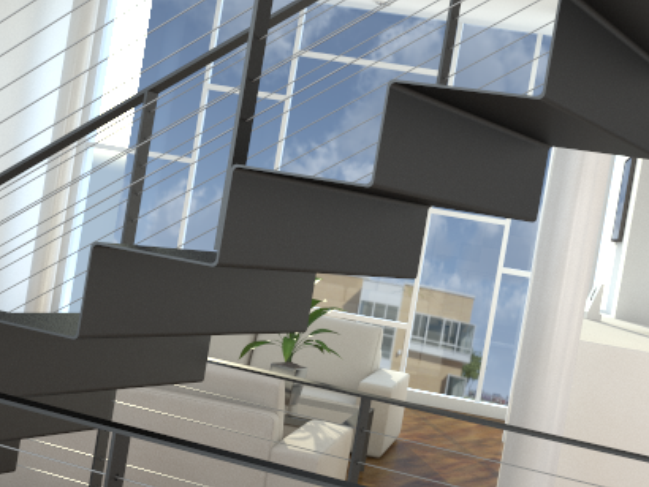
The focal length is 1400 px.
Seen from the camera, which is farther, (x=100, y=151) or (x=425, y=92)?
(x=100, y=151)

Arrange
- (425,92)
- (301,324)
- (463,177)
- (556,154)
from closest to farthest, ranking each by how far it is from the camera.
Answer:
(425,92), (463,177), (301,324), (556,154)

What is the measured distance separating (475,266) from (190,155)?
1971mm

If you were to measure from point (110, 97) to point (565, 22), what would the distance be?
7.31 metres

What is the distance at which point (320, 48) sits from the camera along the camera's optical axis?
897 cm

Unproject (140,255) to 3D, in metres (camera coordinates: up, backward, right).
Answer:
(-0.02, -2.52, -0.33)

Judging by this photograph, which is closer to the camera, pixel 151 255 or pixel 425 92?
pixel 425 92

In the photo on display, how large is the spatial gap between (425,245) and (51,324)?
21.1 feet

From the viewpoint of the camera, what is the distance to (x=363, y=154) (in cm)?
893

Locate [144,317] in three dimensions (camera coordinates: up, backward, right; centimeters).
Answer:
(-14, -257, -33)

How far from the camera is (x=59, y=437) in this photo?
4.54 metres

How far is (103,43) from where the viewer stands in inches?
361

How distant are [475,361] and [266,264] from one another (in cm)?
652

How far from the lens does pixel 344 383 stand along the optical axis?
7038mm

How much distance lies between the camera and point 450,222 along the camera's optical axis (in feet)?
29.1

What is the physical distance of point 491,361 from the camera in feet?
28.9

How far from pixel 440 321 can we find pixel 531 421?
519 cm

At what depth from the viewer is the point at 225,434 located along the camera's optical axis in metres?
4.46

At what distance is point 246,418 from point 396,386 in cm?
234

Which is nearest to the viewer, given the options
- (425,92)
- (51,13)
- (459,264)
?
(425,92)

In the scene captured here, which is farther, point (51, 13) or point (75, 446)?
point (51, 13)

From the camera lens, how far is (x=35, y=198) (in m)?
8.56

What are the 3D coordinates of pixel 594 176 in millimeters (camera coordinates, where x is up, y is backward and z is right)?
(175, -3661, 701)
